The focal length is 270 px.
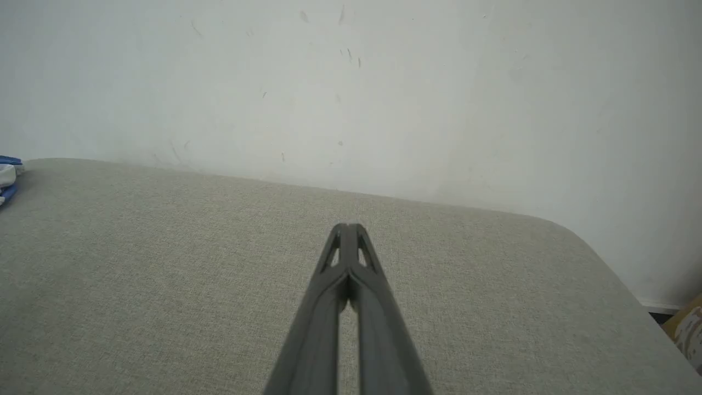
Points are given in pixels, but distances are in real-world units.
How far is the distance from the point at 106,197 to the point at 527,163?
0.717 metres

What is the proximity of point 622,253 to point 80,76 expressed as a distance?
4.159ft

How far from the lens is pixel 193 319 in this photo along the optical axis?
23.8cm

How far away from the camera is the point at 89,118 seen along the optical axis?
1.998 feet

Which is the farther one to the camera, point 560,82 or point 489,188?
point 489,188

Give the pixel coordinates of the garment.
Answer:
(7, 176)

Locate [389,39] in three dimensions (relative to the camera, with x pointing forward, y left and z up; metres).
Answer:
(0.434, -0.066, 0.254)

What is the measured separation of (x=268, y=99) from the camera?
521 mm

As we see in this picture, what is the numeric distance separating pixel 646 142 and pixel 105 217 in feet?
2.878

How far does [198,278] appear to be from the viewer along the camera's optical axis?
0.896 ft

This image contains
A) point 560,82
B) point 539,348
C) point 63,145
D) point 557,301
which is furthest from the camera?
point 63,145

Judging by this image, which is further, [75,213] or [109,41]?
[109,41]

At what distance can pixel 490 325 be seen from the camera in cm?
26.0

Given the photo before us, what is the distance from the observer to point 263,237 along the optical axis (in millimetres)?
336

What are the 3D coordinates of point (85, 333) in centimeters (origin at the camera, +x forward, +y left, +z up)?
(21.9, 22.3, -11.6)

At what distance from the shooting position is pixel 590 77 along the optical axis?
423 mm

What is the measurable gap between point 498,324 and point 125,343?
1.098ft

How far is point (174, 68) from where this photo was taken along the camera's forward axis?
51.1 cm
